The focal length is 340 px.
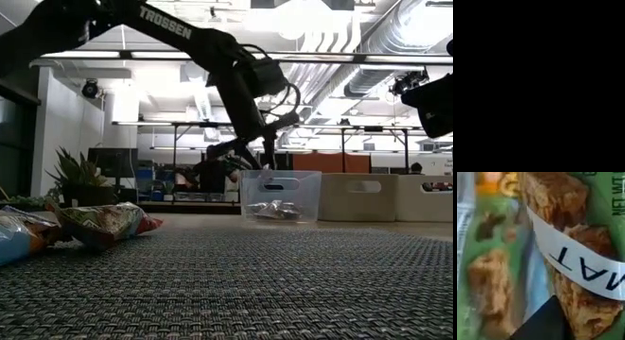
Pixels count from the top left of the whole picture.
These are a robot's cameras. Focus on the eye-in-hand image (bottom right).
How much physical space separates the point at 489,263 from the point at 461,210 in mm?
25

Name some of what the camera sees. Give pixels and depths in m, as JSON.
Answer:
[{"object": "orange-and-green granola bar", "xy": [587, 200], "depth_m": 0.072}]

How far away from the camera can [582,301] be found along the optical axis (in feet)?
0.26

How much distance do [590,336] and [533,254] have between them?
7.1cm

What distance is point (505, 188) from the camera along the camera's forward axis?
0.14 metres

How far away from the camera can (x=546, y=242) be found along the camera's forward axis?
0.08m

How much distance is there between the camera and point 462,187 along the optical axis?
14.5 cm

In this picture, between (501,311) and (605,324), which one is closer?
(605,324)

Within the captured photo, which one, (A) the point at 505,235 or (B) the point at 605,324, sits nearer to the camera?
(B) the point at 605,324

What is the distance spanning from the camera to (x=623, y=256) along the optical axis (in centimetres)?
7.5

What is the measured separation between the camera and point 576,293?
7.9 centimetres

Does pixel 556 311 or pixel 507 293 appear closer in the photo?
pixel 556 311

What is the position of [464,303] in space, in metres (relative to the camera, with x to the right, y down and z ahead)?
(-0.032, 0.020, 0.148)

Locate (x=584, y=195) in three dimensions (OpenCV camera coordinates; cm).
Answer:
(0.9, -1.3, 7.2)

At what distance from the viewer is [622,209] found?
71 mm

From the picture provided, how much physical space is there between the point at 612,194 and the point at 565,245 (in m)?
0.01

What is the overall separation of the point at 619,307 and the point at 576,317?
1.0 cm

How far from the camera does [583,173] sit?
0.231 ft
